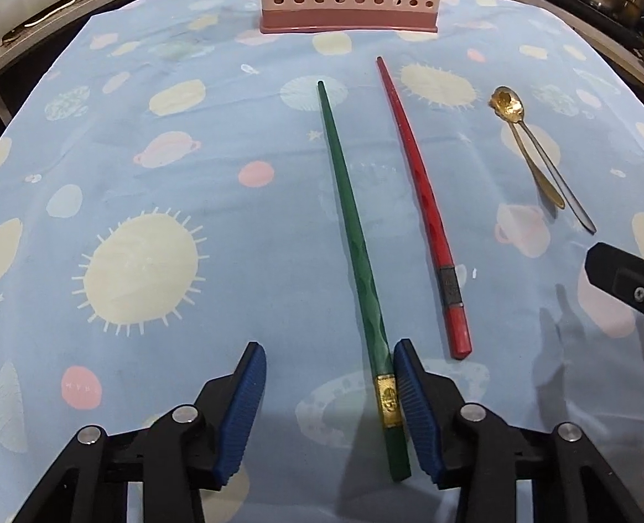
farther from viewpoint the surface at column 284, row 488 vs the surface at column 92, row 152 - The surface at column 92, row 152
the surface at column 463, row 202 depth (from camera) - 16.5 centimetres
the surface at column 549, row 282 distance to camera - 14.0 centimetres
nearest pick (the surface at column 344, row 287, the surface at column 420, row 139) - The surface at column 344, row 287
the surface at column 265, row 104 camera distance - 20.8 centimetres
